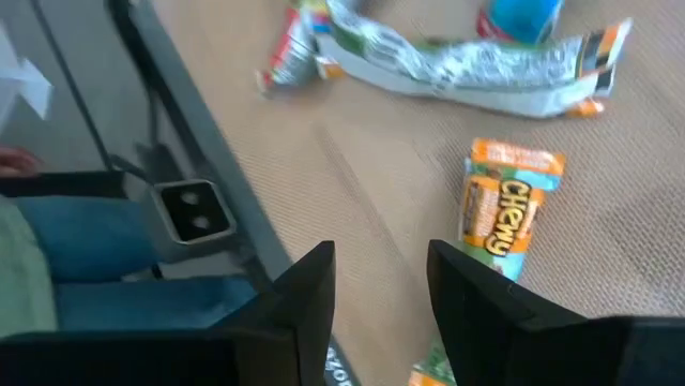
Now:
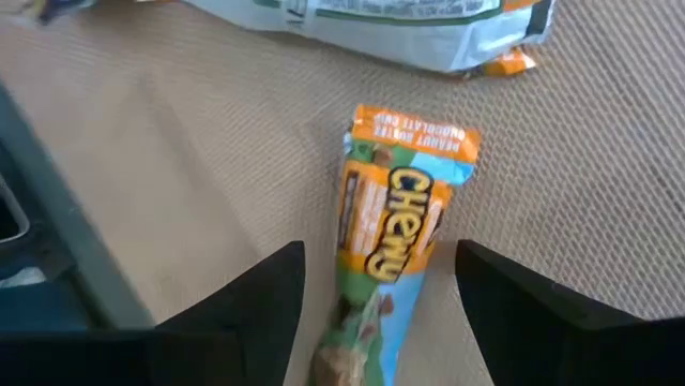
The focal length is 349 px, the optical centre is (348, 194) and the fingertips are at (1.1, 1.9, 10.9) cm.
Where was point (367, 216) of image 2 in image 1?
[485, 212]
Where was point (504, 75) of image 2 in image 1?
[581, 117]
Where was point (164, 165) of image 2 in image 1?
[327, 181]
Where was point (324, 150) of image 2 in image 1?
[447, 169]
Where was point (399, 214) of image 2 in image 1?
[508, 210]
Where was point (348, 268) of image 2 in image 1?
[471, 246]
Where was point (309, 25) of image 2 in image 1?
[449, 93]
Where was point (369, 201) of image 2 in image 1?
[486, 201]
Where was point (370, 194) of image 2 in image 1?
[487, 197]
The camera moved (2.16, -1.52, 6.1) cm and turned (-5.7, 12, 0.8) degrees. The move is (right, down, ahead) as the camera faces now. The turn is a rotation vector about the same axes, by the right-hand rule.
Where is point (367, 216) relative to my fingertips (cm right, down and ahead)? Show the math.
Match in image 1: (485, 212)
Lens distortion: small
Without the rotation = (485, 212) rotated by (5.7, -12, -0.8) degrees = (406, 176)
Disparity in y = 176 - 216 = -40 px
Pixels from centre = 176 - 194 = -18 px
Depth = (focal length * move down - pixels from centre * move ahead) / disparity = (349 * (-1.52) - (-18) * 6.1) / (-40) = (-530.48 - (-109.8)) / (-40) = -420.68 / (-40) = 10.5 cm
Right of the camera = (x - centre x) * depth / focal length = (367 - 348) * 10.5 / 349 = 0.6 cm
Down from the camera = (y - centre y) * depth / focal length = (216 - 194) * 10.5 / 349 = 0.7 cm
From the fingertips = (right, down, depth) - fingertips = (0.6, 0.7, 10.5) - (1.1, 1.9, 10.9) = (-0.5, -1.2, -0.4) cm
Would closing now pinch that exact spot? maybe
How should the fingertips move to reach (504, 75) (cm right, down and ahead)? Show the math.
Match in image 1: (581, 117)
Lens distortion: small, but the point shifts too little to triangulate reliably
Depth by eye ~ 10.2 cm
Right of the camera = (x - centre x) * depth / focal length = (504 - 348) * 10.2 / 349 = 4.6 cm
Down from the camera = (y - centre y) * depth / focal length = (75 - 194) * 10.2 / 349 = -3.5 cm
From the fingertips = (right, down, depth) - fingertips = (4.6, -3.5, 10.2) - (1.1, 1.9, 10.9) = (3.5, -5.4, -0.7) cm
Would closing now pinch that exact spot? no
